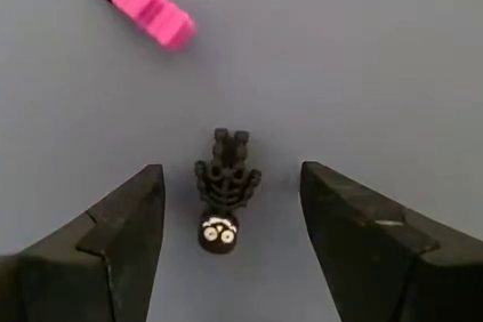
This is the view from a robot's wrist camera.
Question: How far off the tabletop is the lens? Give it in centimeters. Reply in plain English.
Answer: The camera is at 11.3 centimeters.

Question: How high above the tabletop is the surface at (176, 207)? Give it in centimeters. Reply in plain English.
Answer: It's 0.0 centimeters up.

